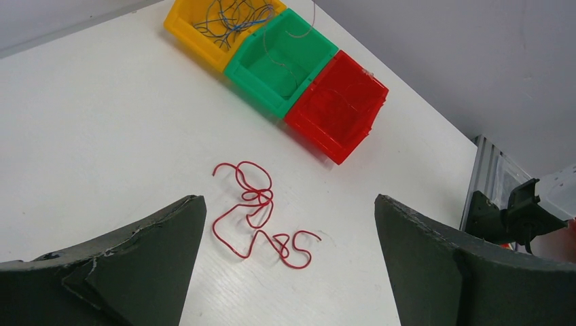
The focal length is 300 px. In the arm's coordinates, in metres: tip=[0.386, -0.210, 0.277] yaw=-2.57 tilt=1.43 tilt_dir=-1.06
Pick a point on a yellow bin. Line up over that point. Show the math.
Yellow bin: pixel (219, 53)
Going straight down, the gripper lands at: (204, 282)
Gap right in the picture ≈ -0.040 m (measured parallel to the ground, though from here the point appears right of the landing spot)
Gap up in the picture ≈ 0.326 m
Picture right, in the arm's axes = (cos(yaw), sin(yaw)) = (cos(-2.57), sin(-2.57)) = (-0.841, -0.541)
Picture up, in the arm's axes = (-sin(yaw), cos(yaw)) = (0.541, -0.841)
Move = gap right × picture right + gap up × picture up = -0.040 × (-0.841, -0.541) + 0.326 × (0.541, -0.841) = (0.210, -0.253) m
New position = tip + move = (0.386, -0.210) + (0.210, -0.253) = (0.596, -0.463) m
Length of the move = √(0.210² + (-0.253)²) = 0.329 m
Already lined up (within 0.02 m)? 0.329 ≥ 0.02, so no
